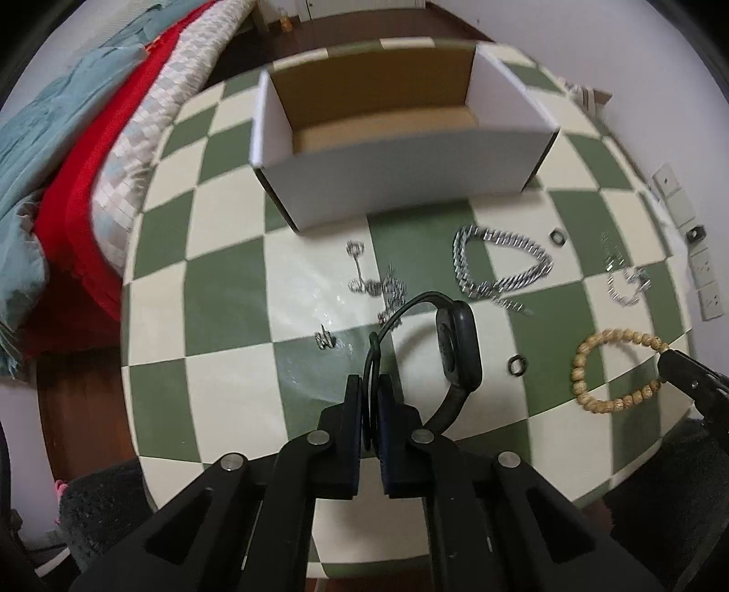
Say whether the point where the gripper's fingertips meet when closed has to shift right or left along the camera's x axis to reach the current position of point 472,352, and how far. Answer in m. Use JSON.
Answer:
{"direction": "right", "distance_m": 0.042}

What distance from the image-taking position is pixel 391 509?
0.141 meters

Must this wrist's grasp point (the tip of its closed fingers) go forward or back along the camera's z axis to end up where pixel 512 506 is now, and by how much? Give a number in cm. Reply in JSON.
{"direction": "back", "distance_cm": 8.2}

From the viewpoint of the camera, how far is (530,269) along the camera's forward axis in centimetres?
16.8

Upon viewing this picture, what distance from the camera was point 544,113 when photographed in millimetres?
117

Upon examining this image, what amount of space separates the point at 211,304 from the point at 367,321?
11.5 cm

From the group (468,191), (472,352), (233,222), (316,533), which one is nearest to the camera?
(472,352)

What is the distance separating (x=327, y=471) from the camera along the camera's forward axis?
0.225 feet

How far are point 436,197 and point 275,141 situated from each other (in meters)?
0.118

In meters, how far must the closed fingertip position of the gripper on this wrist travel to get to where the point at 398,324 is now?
0.048

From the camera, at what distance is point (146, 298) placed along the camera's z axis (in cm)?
19.0

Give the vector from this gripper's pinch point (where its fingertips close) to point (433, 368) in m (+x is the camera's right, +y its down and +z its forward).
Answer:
(0.040, 0.001, 0.030)

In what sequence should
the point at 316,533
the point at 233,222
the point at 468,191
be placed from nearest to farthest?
the point at 316,533, the point at 468,191, the point at 233,222

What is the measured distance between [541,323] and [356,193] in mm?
146

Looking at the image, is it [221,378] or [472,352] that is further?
[221,378]

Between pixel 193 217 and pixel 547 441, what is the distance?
0.327m

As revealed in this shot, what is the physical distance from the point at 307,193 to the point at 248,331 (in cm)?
9.6

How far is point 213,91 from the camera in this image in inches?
10.38

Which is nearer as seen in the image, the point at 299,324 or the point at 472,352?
the point at 472,352

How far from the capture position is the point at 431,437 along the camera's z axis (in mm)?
80

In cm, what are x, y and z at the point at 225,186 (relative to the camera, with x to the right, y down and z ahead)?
(-12.5, -10.8, 20.8)

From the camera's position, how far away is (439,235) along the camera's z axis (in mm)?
179

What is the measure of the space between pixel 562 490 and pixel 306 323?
0.217 metres

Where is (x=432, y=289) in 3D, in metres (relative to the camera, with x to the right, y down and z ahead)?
(0.041, -0.012, 0.171)

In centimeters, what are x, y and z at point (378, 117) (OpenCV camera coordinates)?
(1.1, -17.3, 20.9)

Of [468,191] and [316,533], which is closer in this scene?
[316,533]

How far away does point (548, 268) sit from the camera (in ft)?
0.550
